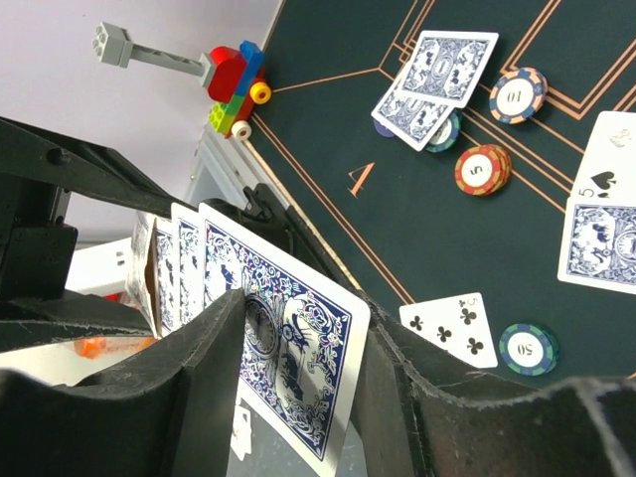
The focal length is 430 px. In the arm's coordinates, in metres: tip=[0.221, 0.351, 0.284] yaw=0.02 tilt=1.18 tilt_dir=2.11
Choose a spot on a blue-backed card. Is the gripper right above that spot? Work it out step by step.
Blue-backed card: pixel (445, 67)
Where the gripper would land: (291, 320)
Error right in the picture ≈ -0.077 m (measured parallel to the ground, though from here the point appears right of the landing spot)
Error up in the picture ≈ 0.211 m
Picture right, in the arm's axes = (cos(yaw), sin(yaw)) = (cos(0.02), sin(0.02)) = (1.000, 0.020)
Picture up, in the arm's axes = (-sin(yaw), cos(yaw)) = (-0.020, 1.000)
Move = error right * picture right + error up * picture up = -0.077 * (1.000, 0.020) + 0.211 * (-0.020, 1.000) = (-0.081, 0.209) m
New position = tip + move = (0.221, 0.351) + (-0.081, 0.209) = (0.140, 0.560) m
Length of the move = sqrt((-0.081)^2 + 0.209^2) = 0.224 m
Lined up (within 0.02 m)? 0.224 >= 0.02, so no
